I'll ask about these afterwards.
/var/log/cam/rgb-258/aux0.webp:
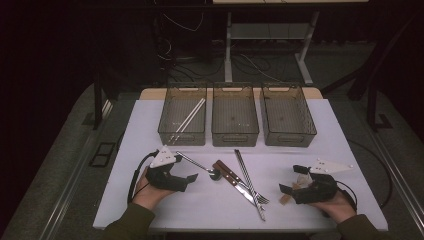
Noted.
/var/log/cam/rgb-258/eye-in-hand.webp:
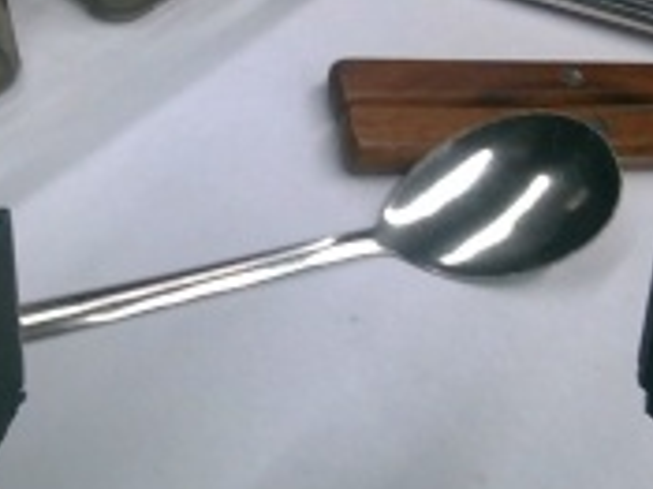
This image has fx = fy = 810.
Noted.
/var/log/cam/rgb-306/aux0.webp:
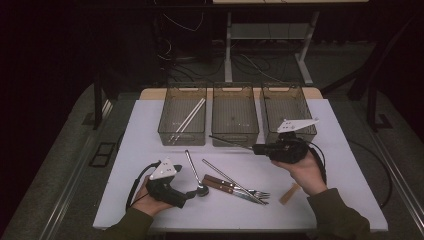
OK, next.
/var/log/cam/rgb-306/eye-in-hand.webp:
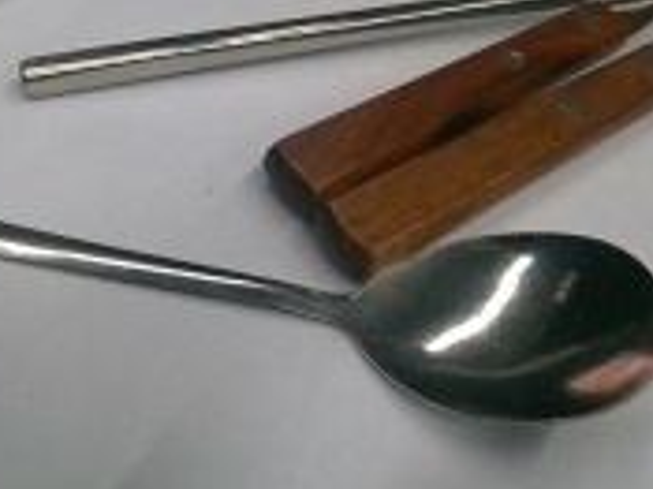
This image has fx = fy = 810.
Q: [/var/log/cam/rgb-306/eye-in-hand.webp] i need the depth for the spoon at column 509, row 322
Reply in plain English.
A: The photo places the spoon at column 509, row 322 at a depth of 0.136 meters.
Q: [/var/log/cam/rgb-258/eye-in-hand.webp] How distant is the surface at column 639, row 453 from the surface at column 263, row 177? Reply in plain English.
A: Straight-line distance, the surface at column 263, row 177 to the surface at column 639, row 453: 0.098 meters.
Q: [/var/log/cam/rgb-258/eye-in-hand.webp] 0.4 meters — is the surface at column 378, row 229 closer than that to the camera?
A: yep
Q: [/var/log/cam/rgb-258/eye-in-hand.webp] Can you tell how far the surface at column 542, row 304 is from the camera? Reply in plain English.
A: The camera is separated from the surface at column 542, row 304 by 0.181 meters.
